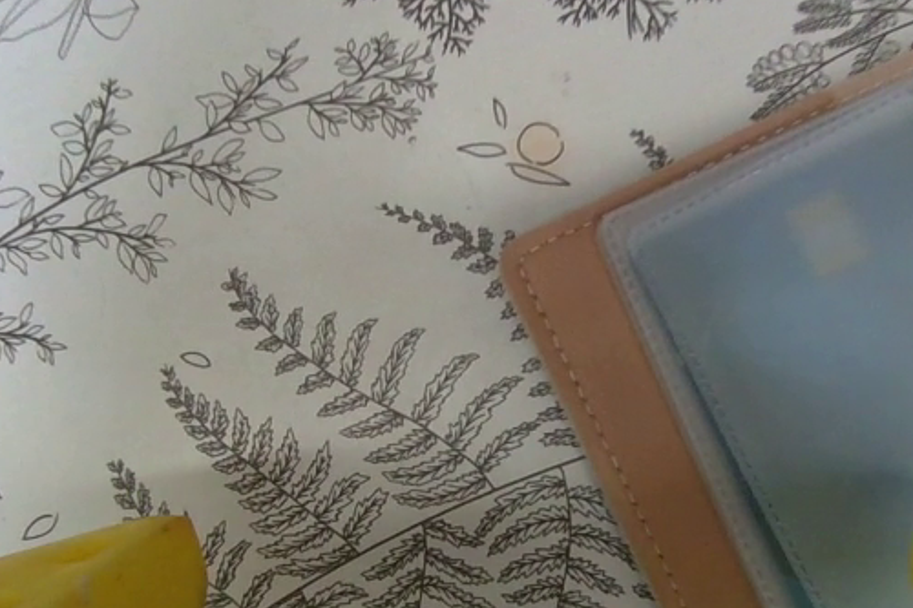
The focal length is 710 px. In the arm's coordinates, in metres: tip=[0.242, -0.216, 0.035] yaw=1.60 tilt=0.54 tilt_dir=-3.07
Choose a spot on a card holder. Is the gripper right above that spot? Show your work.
Card holder: pixel (581, 373)
Spot straight below the gripper: (557, 507)
Offset right in the picture ≈ 0.005 m
Offset up in the picture ≈ 0.021 m
Picture right, in the arm's axes = (cos(yaw), sin(yaw)) = (cos(1.60), sin(1.60)) = (-0.029, 1.000)
Picture up, in the arm's axes = (-sin(yaw), cos(yaw)) = (-1.000, -0.029)
Move = offset right × picture right + offset up × picture up = 0.005 × (-0.029, 1.000) + 0.021 × (-1.000, -0.029) = (-0.021, 0.004) m
Target = tip + move = (0.242, -0.216) + (-0.021, 0.004) = (0.221, -0.212) m
Distance to move = √((-0.021)² + 0.004²) = 0.021 m
Lined up (within 0.02 m)? 0.021 ≥ 0.02, so no
